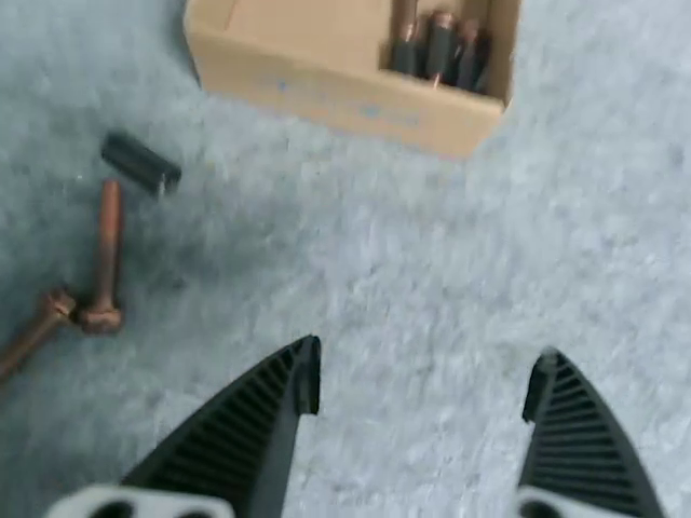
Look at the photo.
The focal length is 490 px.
Does the point at (292, 44) lie farther from the camera than the point at (303, 394)?
a: No
b: Yes
=> b
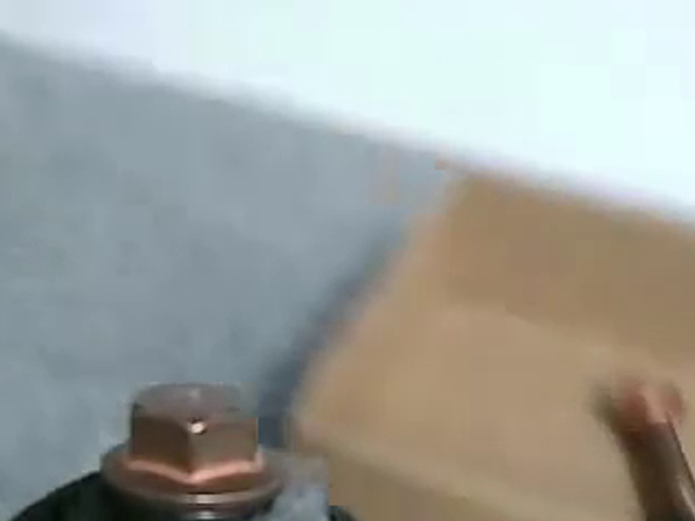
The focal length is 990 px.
Does the point at (109, 113) lie farther from the camera than the point at (71, 453)?
a: No
b: Yes
=> b
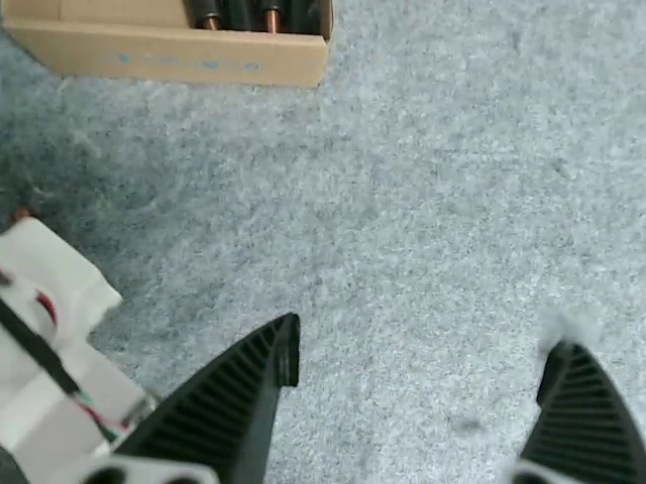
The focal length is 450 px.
Does the point at (577, 46) lie farther from the camera than the point at (62, 121)?
a: Yes
b: No
=> a
